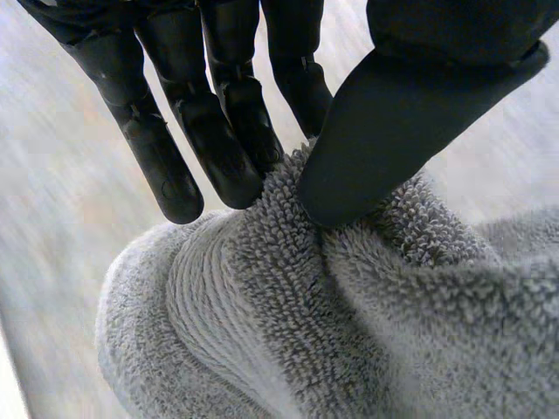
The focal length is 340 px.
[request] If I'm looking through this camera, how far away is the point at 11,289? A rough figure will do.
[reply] approximately 535 mm
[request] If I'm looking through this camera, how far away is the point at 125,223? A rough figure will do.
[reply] approximately 569 mm
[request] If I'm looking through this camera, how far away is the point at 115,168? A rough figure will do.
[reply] approximately 574 mm
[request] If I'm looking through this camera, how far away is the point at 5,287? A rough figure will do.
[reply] approximately 534 mm
